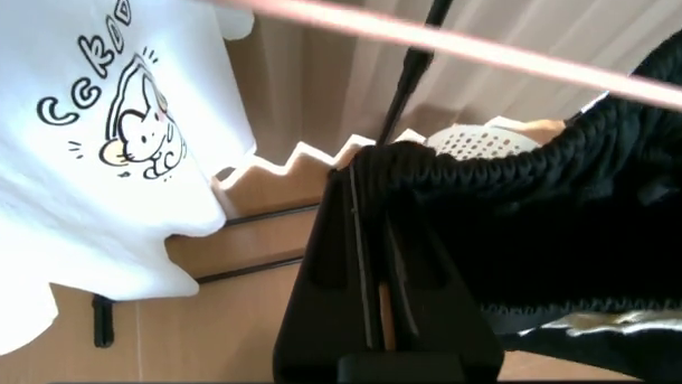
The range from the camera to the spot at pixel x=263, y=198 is 125.0 centimetres.
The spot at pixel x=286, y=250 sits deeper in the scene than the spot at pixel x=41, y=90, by 86.6 centimetres.
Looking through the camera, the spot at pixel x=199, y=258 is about 113.9 centimetres away.
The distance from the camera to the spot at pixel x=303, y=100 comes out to 105.5 centimetres.
